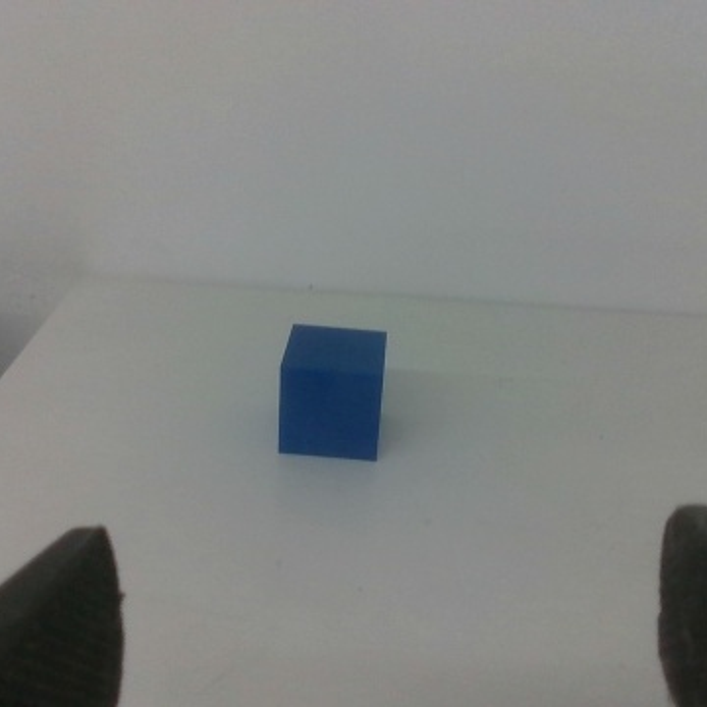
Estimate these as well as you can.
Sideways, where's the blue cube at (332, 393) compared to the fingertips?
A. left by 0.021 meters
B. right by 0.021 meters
A.
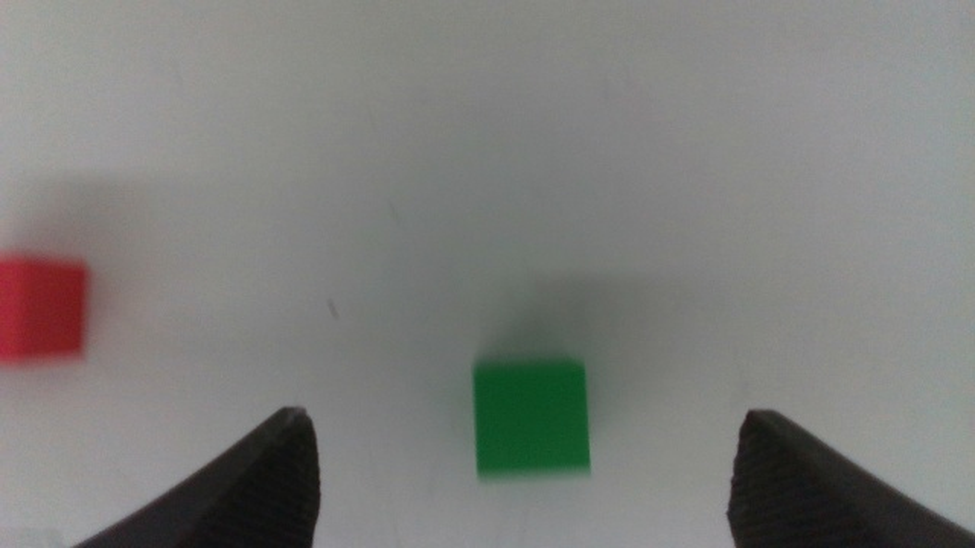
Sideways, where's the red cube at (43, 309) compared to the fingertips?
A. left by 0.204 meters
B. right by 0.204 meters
A.
